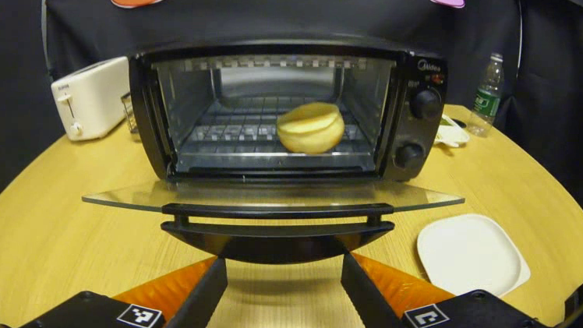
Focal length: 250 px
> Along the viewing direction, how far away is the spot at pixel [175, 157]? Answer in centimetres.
30.2 cm
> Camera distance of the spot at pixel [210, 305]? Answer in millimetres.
108 mm
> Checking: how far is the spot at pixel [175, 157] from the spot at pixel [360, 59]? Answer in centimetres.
26.1 cm
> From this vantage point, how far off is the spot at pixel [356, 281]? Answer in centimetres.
12.0 cm
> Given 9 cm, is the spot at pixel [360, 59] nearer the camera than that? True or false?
false
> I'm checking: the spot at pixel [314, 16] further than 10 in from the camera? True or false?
true
